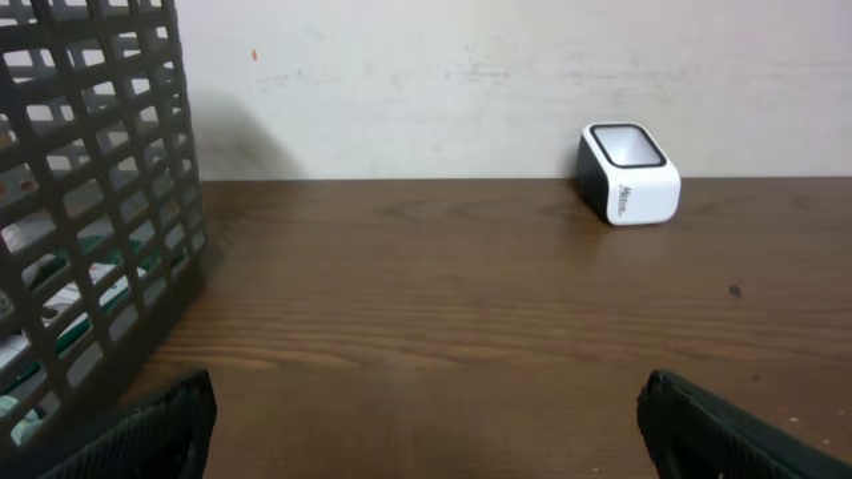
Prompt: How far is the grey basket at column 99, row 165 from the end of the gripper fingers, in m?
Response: Around 0.266 meters, I'd say.

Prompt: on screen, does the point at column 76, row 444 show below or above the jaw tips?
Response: In the photo, the point at column 76, row 444 is below the jaw tips.

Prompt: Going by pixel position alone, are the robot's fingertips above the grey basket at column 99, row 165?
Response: No.

